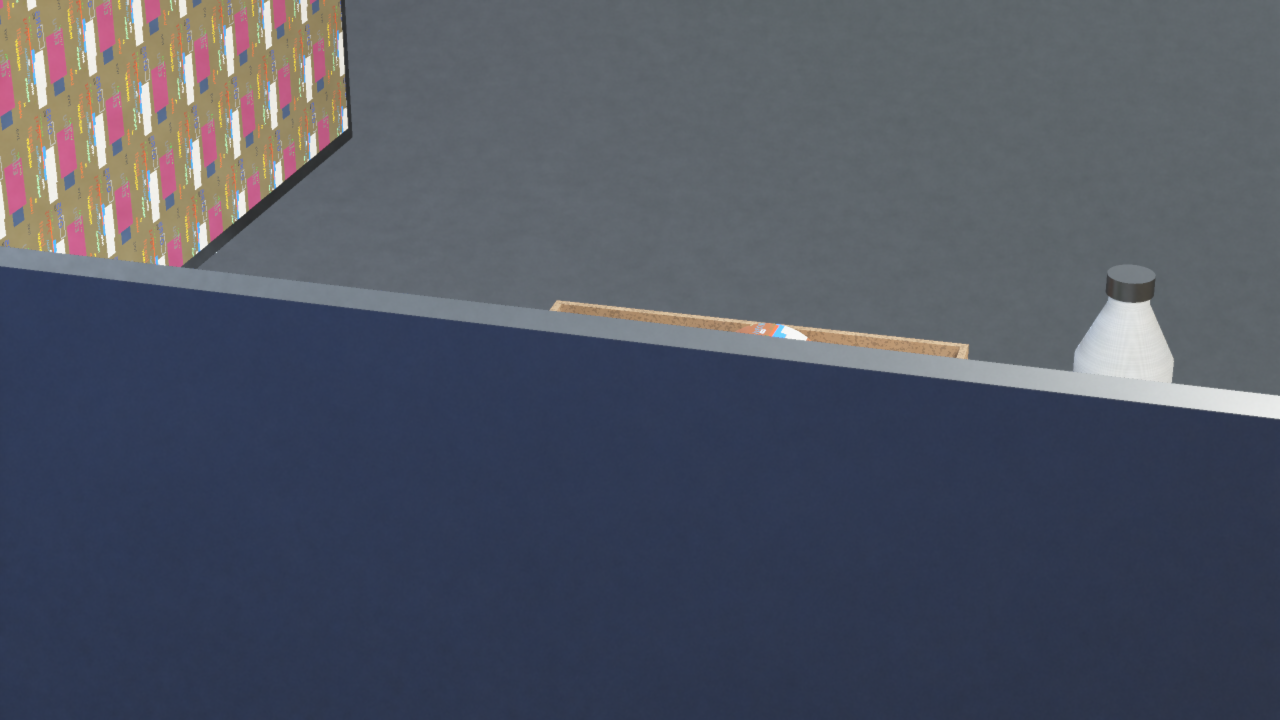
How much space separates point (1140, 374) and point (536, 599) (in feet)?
1.998

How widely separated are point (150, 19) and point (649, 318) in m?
0.413

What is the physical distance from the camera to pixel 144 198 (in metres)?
1.654

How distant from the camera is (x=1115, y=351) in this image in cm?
156.5

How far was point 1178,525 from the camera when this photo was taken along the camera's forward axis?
980mm

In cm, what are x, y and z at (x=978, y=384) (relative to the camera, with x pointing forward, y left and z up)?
(97.9, -13.3, -1.0)

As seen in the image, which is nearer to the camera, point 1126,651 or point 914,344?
point 1126,651

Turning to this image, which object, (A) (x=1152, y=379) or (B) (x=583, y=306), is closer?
(A) (x=1152, y=379)

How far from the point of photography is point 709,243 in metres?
4.482

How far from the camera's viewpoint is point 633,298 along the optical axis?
4.267 m

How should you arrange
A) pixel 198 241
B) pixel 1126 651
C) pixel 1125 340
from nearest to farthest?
pixel 1126 651, pixel 1125 340, pixel 198 241

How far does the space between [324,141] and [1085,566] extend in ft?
3.427

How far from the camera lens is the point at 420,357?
41.13 inches

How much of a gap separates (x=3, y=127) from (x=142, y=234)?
19.7 cm

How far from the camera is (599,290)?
4298mm

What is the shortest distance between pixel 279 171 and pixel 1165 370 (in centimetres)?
67.5

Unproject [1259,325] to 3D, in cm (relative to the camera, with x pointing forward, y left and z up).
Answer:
(416.1, -103.2, 5.7)

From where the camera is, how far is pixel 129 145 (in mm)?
1624

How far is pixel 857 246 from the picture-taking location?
4.468 m

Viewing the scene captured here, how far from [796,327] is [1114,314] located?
0.905ft

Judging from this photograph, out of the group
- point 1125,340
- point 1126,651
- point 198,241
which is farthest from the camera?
point 198,241

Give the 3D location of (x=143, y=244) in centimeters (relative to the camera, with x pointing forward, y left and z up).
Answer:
(166.1, 33.0, 7.7)
